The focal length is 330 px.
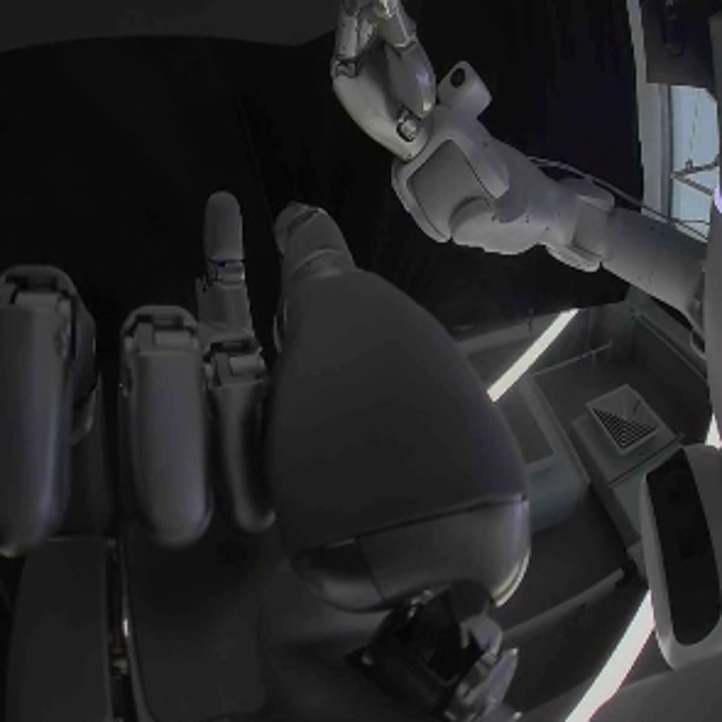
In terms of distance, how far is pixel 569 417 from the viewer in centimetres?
250.1

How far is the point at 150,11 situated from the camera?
0.752 feet

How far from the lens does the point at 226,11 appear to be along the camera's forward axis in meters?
0.326

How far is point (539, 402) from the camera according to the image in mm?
2537

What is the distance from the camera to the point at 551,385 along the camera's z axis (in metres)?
2.719

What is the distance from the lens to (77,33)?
0.183 metres

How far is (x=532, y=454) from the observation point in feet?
7.558
